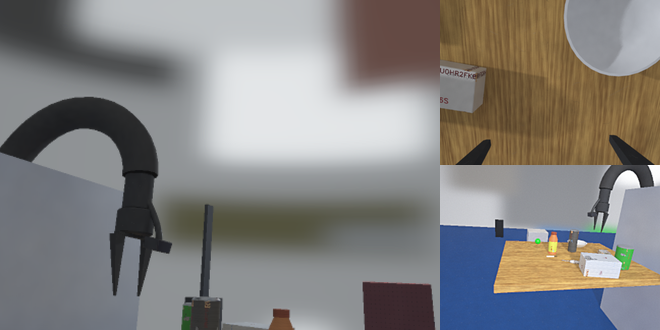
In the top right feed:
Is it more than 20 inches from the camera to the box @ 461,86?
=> Nope
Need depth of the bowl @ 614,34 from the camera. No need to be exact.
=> 20 centimetres
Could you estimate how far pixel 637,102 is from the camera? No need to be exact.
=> 23 centimetres
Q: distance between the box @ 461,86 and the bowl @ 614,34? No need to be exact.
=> 20 centimetres
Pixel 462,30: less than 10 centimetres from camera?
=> Nope
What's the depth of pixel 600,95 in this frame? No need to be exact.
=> 23 centimetres
